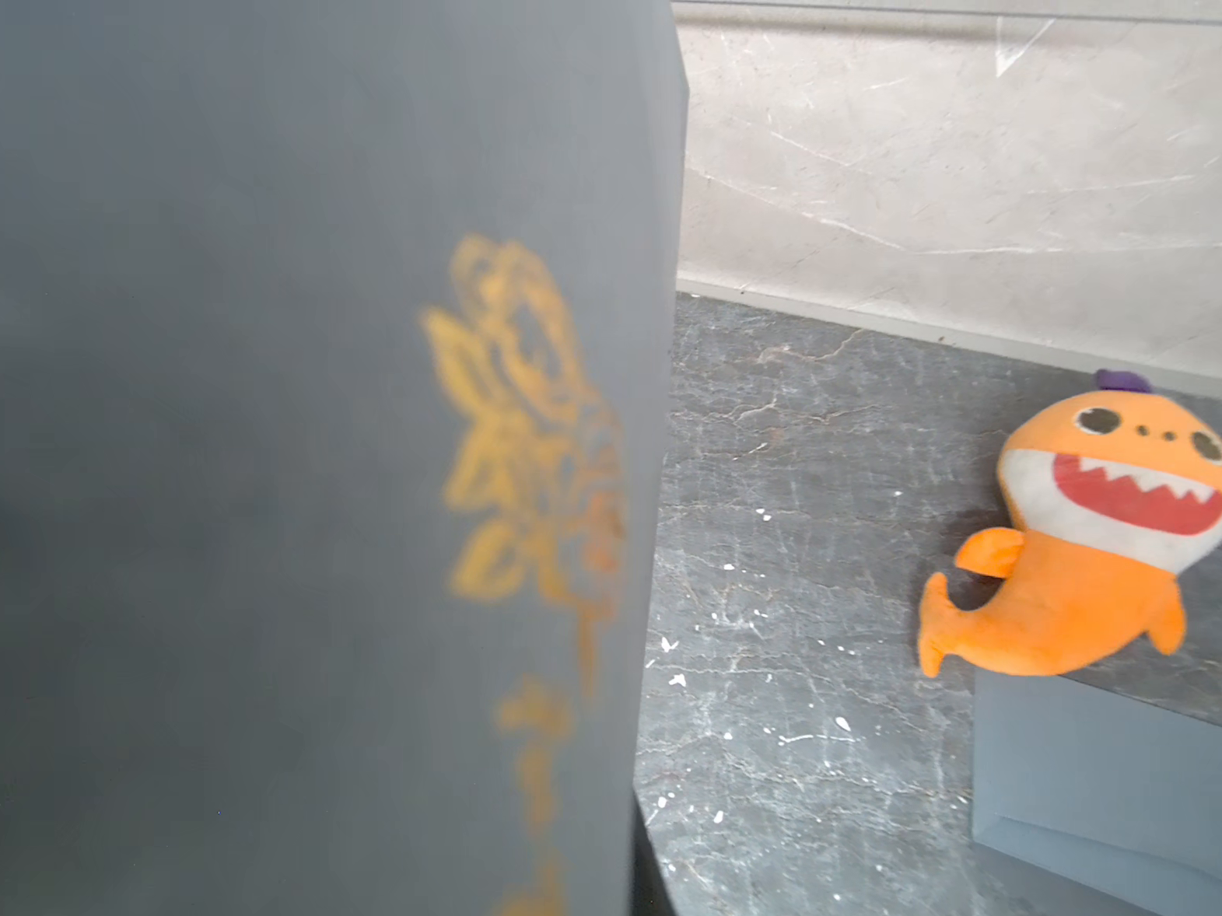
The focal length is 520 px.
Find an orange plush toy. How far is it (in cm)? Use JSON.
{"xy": [1083, 550], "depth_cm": 33.0}
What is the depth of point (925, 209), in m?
0.437
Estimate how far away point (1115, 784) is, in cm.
32.4
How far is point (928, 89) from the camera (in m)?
0.371
